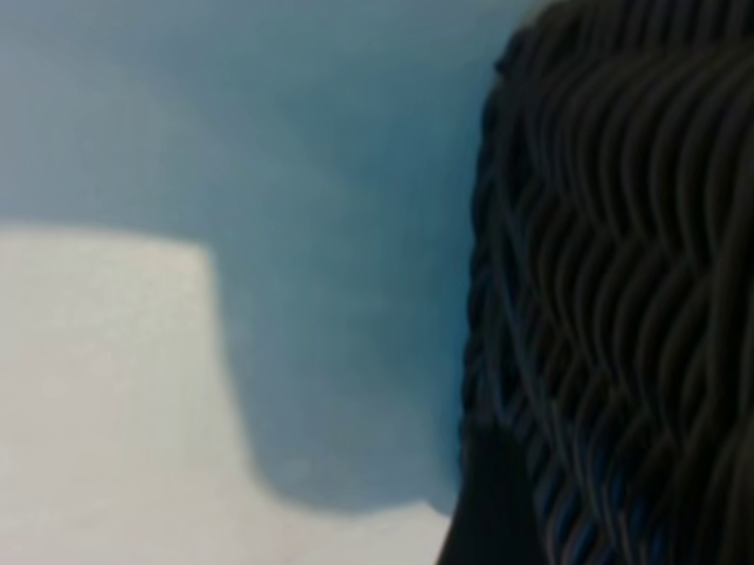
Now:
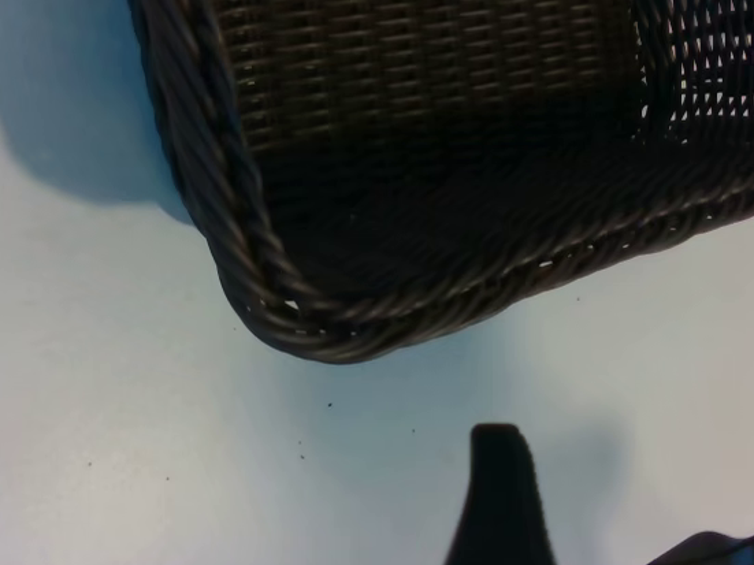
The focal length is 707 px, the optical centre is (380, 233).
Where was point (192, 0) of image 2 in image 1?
moved
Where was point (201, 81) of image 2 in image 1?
moved
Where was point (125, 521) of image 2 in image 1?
out of view
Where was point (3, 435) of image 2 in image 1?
out of view
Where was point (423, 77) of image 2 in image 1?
out of view
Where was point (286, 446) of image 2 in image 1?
out of view
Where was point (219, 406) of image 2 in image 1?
out of view
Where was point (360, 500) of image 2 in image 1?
out of view
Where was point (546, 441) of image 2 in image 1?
out of view
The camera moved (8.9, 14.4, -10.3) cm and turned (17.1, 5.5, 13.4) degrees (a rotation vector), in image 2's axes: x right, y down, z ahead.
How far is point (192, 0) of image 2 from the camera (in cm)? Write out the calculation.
In image 1: it moved, so can't triangulate
Depth ≈ 11.0 cm
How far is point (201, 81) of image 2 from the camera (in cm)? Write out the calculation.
In image 1: it moved, so can't triangulate
Depth ≈ 11.0 cm
